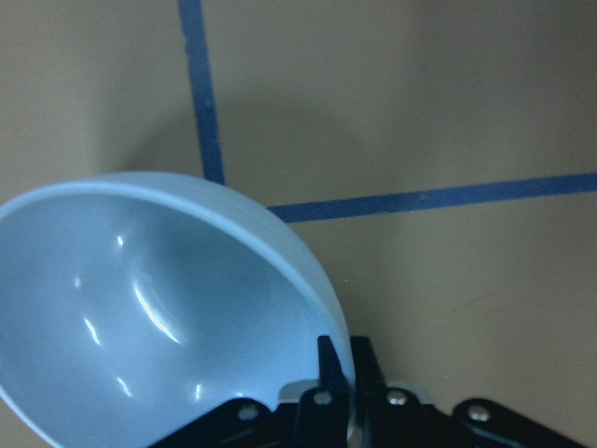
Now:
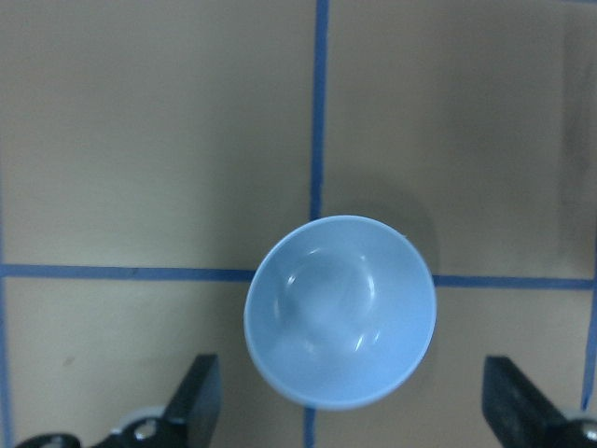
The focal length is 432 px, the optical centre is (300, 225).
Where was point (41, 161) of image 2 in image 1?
[256, 36]
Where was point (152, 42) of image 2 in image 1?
out of view
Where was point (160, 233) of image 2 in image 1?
[452, 133]
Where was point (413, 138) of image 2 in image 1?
out of view
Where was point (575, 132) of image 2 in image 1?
out of view
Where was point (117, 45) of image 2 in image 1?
out of view
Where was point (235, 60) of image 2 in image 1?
out of view
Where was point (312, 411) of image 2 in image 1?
out of view
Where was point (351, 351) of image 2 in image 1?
out of view
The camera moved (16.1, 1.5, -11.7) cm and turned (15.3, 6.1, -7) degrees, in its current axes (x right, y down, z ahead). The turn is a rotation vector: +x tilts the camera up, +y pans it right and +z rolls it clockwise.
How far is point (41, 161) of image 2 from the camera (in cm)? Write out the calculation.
In image 1: (256, 36)
Lens distortion: small
With the camera's turn undone = (256, 36) rotated by (-15.3, -6.1, 7) degrees = (229, 154)
Parallax in x = 229 - 41 = 188 px
Pixels from centre = 229 - 300 = -71 px
Depth = (focal length · move right - pixels from centre · move ahead) / parallax = (432 · 16.1 - (-71) · (-11.7)) / 188 = (6955.2 - 830.7) / 188 = 6124.5 / 188 = 32.6 cm
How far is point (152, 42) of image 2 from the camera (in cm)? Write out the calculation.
In image 1: out of view, so can't triangulate
Depth by eye ≈ 32.4 cm
